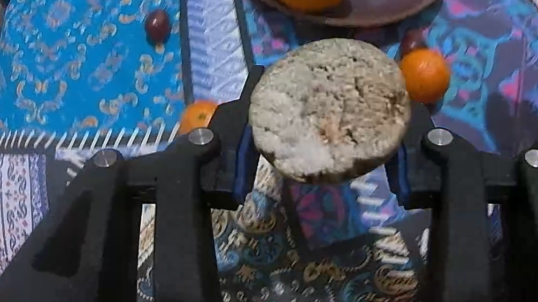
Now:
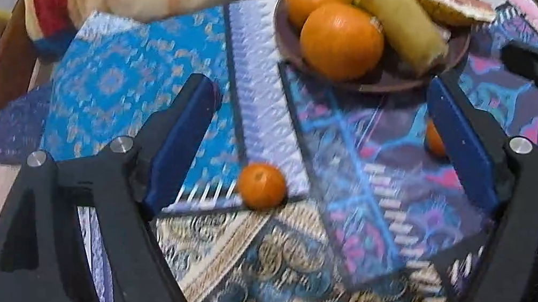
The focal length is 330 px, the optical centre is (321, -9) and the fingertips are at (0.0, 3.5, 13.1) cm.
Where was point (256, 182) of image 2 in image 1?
[199, 123]
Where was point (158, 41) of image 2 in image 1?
out of view
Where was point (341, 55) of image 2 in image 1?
out of view
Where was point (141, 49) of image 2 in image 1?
out of view
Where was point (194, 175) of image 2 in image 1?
[136, 115]
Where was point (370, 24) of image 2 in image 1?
out of view
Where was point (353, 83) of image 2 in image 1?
[317, 16]
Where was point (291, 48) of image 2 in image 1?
out of view
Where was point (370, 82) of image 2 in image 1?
[337, 15]
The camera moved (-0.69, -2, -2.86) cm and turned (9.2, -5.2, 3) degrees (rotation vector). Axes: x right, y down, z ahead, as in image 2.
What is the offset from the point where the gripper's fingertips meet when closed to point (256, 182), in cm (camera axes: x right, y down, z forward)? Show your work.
In image 1: (199, 123)
Lens distortion: too large to triangulate
Estimated depth ≈ 18.3 cm
Right of the camera ≈ -4.2 cm
Down from the camera ≈ 12.3 cm
From the fingertips = (right, down, depth) − fingertips = (-4.2, 12.3, 18.3) − (0.0, 3.5, 13.1) = (-4.2, 8.8, 5.2) cm
If I closed now, would that point be between the fingertips? no
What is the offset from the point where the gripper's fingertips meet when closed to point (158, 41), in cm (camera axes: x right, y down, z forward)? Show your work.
In image 1: out of view, so can't triangulate
Estimated depth ≈ 31.3 cm
Right of the camera ≈ -17.2 cm
Down from the camera ≈ 5.3 cm
From the fingertips = (right, down, depth) − fingertips = (-17.2, 5.3, 31.3) − (0.0, 3.5, 13.1) = (-17.2, 1.8, 18.2) cm
If I closed now, would that point be between the fingertips? no
